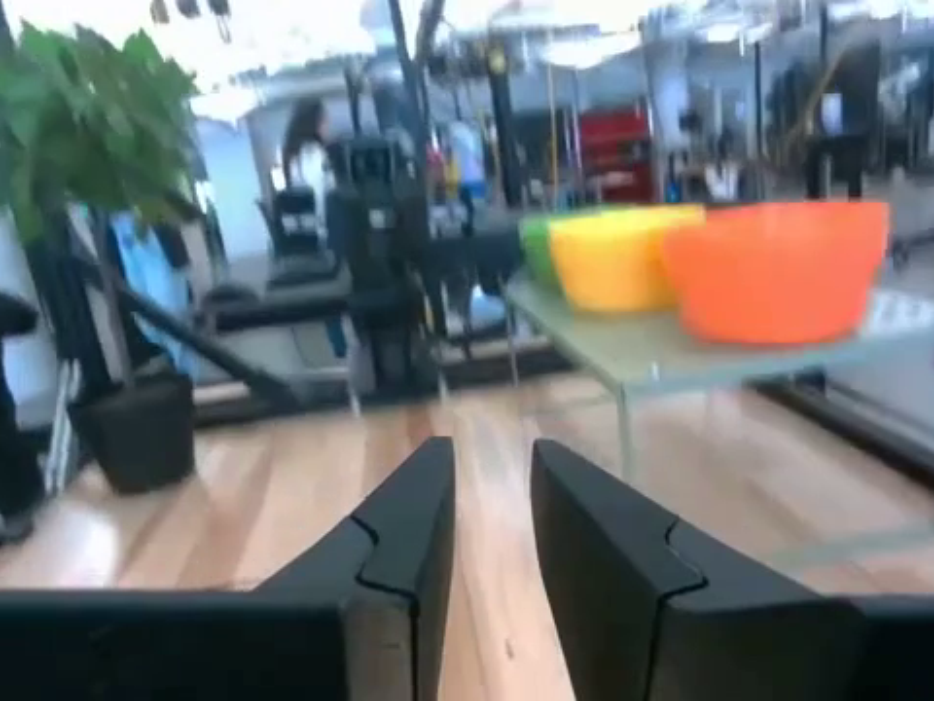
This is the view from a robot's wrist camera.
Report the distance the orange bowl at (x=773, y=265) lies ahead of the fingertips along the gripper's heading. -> The orange bowl at (x=773, y=265) is 8.8in ahead.
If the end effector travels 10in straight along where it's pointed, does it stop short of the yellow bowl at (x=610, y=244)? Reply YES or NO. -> YES
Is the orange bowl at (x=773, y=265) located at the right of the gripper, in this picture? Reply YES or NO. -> YES
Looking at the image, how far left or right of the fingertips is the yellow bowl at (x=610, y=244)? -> Should be 4.5in right.
